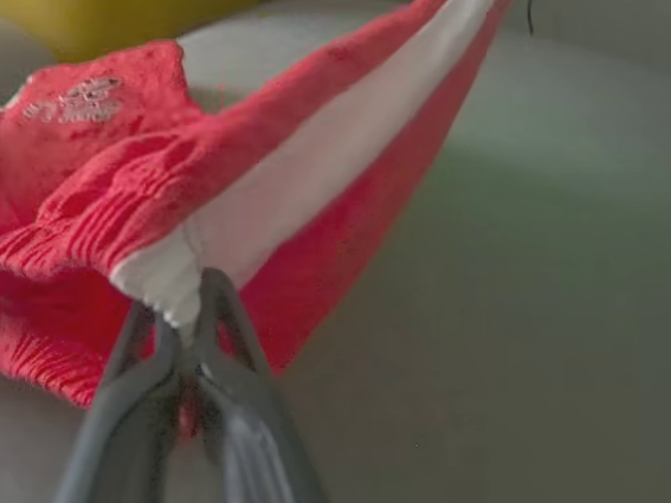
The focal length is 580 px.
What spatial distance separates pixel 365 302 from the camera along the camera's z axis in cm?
26.0

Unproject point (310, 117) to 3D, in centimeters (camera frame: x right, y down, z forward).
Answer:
(-0.6, -3.3, 14.4)

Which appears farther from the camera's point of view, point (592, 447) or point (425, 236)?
point (425, 236)

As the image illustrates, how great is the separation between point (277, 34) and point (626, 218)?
0.929ft

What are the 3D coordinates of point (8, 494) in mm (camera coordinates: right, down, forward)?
(-100, 77, 167)

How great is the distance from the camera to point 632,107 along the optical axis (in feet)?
1.535

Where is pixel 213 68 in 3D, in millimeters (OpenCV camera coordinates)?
(-87, -136, 410)

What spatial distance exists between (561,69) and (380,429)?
38.2 cm

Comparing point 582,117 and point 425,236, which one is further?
point 582,117

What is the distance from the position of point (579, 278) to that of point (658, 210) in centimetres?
9.8

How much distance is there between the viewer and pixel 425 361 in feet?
0.807

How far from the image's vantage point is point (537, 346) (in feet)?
0.877

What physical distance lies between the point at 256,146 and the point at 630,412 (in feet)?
0.648

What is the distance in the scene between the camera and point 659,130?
1.466ft

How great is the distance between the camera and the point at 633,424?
0.253m

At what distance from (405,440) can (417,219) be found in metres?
0.124

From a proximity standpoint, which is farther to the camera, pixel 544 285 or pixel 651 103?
pixel 651 103

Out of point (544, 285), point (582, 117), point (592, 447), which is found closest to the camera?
point (592, 447)

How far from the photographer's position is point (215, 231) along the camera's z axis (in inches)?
4.52

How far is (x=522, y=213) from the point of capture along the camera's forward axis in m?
0.334

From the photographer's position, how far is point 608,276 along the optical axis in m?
0.313

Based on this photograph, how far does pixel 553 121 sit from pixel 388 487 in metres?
0.300

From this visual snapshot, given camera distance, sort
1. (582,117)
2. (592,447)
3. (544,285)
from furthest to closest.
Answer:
(582,117), (544,285), (592,447)
